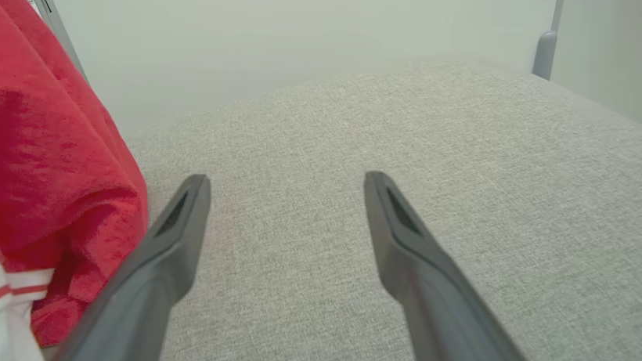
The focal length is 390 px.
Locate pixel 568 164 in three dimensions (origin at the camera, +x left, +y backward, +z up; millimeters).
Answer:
(-181, -306, 13)

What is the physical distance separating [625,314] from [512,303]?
0.053m

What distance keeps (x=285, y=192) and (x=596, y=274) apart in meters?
0.193

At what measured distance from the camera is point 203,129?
15.40 inches

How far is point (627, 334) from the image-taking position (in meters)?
0.205

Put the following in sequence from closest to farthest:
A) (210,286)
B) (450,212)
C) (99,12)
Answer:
(210,286), (450,212), (99,12)

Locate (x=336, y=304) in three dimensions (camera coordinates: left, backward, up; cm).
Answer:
(-0.8, -22.1, -6.8)

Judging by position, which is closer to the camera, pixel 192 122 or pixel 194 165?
pixel 194 165

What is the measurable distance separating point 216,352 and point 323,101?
0.288m

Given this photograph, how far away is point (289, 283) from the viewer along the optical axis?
0.759 feet

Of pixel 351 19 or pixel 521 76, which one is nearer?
pixel 521 76

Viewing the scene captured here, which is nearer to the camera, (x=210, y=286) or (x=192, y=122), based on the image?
(x=210, y=286)

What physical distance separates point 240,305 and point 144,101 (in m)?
0.636

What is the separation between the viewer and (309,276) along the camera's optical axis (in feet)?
0.769

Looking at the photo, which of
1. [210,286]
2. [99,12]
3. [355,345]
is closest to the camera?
[355,345]

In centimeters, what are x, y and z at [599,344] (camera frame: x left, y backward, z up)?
(-13.2, -20.2, -7.8)

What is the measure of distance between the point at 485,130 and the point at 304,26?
1.608ft

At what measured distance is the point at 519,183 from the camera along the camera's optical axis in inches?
11.44

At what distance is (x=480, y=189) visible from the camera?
0.287 metres

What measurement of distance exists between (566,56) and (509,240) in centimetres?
169.7

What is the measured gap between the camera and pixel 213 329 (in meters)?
0.210

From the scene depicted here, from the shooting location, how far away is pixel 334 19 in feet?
2.427

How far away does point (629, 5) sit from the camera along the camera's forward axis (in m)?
1.986
